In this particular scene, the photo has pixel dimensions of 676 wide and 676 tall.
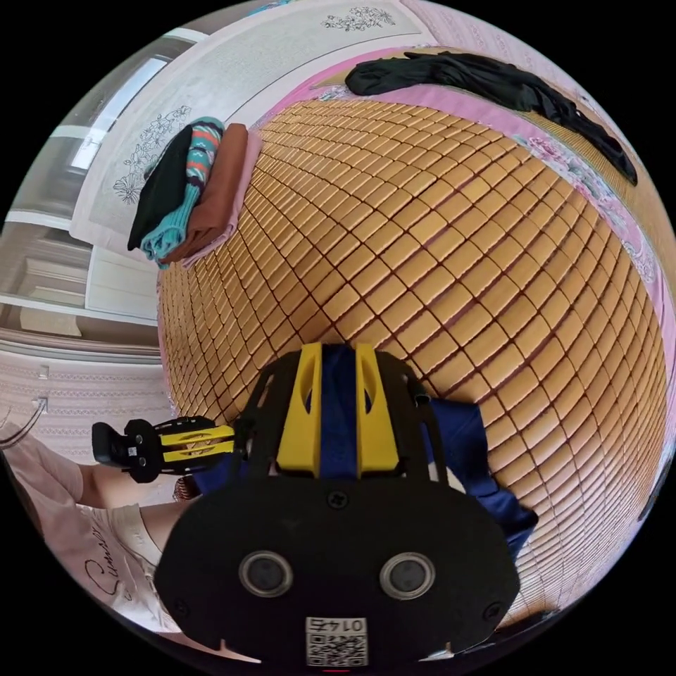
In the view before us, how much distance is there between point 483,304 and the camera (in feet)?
0.48

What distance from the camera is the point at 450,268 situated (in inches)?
6.36

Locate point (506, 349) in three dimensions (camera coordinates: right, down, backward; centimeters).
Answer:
(14.8, 0.4, -13.4)

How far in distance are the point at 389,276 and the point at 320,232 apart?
11.6 centimetres

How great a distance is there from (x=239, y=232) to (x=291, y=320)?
251mm

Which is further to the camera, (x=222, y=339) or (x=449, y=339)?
(x=222, y=339)

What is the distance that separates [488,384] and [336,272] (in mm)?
191

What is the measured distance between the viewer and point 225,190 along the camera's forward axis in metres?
0.27

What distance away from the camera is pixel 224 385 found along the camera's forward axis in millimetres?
294

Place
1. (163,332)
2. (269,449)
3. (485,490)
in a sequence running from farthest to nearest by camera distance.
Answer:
(163,332), (485,490), (269,449)

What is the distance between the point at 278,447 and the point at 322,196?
30.6 cm

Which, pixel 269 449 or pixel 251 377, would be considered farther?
pixel 251 377

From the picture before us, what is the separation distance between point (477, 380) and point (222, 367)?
0.35m

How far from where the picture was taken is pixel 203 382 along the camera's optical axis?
0.33m

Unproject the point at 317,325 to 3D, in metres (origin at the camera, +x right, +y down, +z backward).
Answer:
(-0.020, -0.022, -0.220)

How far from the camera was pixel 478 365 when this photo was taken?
14.5 centimetres

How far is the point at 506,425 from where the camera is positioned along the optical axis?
127 mm

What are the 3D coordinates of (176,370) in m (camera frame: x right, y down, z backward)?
(-0.413, 0.066, -0.412)

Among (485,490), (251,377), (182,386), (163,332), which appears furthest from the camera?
(163,332)

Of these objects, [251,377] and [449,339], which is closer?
[449,339]

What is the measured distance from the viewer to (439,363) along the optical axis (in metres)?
0.16

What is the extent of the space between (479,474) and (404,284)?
0.19 m

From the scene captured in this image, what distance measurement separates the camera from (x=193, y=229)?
0.26 meters
